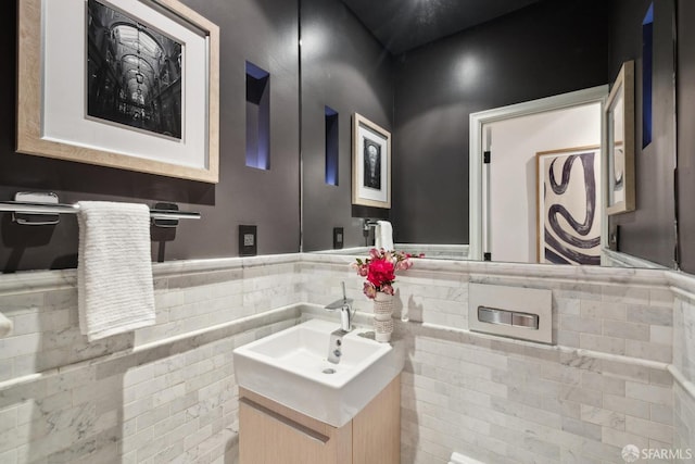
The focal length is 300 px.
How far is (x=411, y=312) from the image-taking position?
1226 millimetres

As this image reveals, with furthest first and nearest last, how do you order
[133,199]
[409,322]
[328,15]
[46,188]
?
[328,15], [409,322], [133,199], [46,188]

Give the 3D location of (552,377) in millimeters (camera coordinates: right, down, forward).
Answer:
(664, 472, 959)

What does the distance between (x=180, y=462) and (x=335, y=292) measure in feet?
2.87

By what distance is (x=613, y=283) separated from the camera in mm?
881

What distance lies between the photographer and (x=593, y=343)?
0.91 meters

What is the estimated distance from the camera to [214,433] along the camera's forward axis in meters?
1.21

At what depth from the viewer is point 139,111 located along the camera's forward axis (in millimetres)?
1019

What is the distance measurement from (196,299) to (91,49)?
88cm

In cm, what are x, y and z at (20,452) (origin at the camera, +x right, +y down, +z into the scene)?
(-86, 58, 77)

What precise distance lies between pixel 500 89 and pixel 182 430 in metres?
1.74

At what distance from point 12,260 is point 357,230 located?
1.15 meters

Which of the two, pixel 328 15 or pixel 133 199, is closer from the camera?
pixel 133 199

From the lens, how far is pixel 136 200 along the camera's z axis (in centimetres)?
102

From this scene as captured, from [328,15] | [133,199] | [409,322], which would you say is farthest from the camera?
[328,15]

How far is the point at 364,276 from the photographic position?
1.24m

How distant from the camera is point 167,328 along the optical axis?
1.07m

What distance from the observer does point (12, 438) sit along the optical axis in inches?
29.9

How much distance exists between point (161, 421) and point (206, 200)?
2.68ft

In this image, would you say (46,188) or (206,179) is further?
(206,179)

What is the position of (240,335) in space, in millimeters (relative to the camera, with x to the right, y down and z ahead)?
(-478, 461, 1322)

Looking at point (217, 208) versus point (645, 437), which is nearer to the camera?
point (645, 437)

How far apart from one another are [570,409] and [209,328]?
51.3 inches
